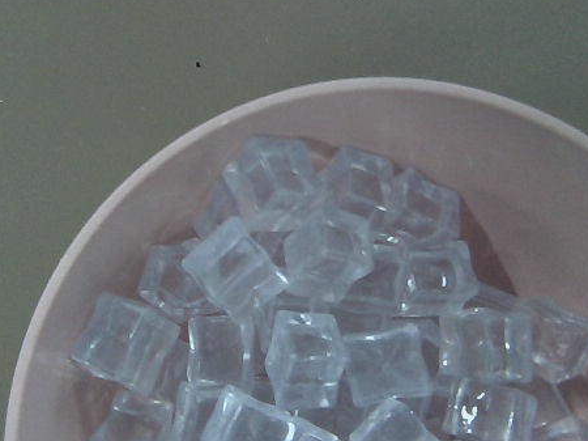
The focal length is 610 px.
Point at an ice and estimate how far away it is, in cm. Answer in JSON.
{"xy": [305, 360], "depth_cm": 18.7}
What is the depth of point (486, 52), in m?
0.272
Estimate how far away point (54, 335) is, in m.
0.171
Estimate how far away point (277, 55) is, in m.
0.276
